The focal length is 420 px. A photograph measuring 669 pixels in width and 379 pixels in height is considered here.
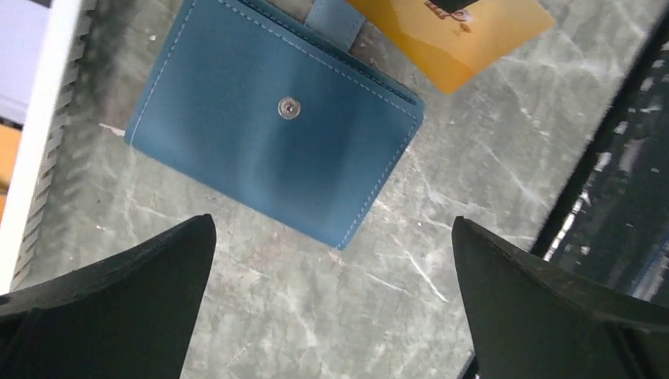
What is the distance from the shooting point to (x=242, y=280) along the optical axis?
0.218 metres

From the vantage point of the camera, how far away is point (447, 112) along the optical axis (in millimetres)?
193

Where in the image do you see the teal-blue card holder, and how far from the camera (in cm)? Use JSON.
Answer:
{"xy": [274, 124], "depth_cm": 17.4}

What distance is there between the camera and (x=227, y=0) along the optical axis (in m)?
0.155

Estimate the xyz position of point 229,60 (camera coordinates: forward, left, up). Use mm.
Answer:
(163, 40, 50)

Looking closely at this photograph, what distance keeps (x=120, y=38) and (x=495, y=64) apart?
0.161m

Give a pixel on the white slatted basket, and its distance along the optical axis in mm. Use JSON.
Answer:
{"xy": [54, 85], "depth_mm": 137}

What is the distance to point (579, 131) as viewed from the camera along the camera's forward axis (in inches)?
7.91

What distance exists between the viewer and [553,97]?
0.193 metres

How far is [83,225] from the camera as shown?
200 mm

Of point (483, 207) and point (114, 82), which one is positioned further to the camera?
point (483, 207)

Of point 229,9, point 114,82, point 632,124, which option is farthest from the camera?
point 632,124

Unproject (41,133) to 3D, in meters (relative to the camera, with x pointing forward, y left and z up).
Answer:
(0.143, 0.098, 0.019)

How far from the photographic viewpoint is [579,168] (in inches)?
8.20

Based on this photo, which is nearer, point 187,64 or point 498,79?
point 187,64

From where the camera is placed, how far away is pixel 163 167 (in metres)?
0.193

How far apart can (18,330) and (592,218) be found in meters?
0.240

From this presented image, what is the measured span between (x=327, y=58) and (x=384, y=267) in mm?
112

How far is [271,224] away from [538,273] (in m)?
0.138
